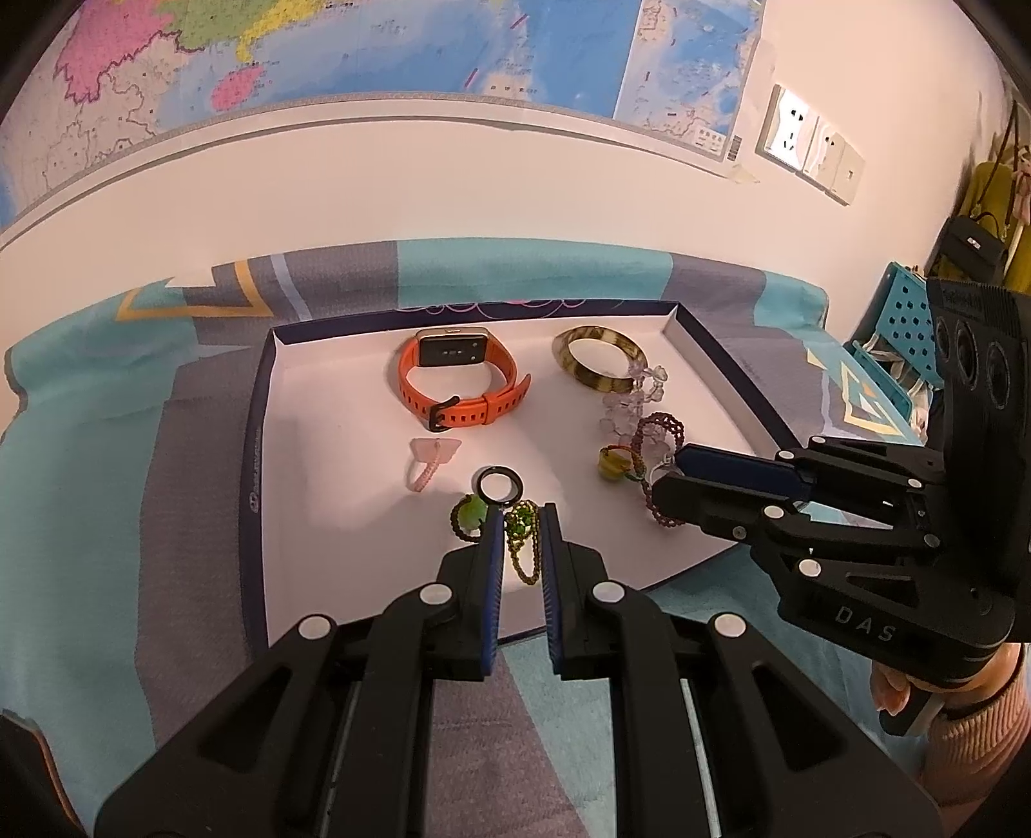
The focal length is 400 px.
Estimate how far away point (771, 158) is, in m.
0.294
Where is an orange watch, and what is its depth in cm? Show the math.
Position in the image: (456, 344)
Opposite edges: (399, 386), (515, 367)
Size in the image = sqrt((515 - 399)**2 + (386 - 367)**2) = 118 px
Physical size ~ 6.7 cm
Distance = focal length * physical size / size in the image = 400 * 6.7 / 118 = 22.7 cm
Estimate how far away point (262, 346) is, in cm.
22.3
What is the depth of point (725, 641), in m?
0.060
